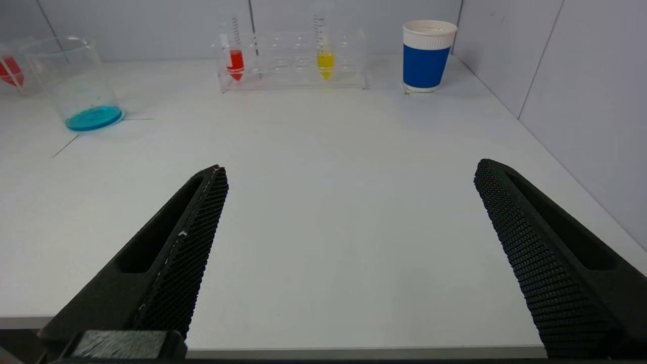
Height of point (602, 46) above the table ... 11.7 centimeters.
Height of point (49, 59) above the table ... 9.6 centimeters.
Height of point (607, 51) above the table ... 11.5 centimeters.
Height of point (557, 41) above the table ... 10.4 centimeters.
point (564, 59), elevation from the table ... 9.2 centimeters.
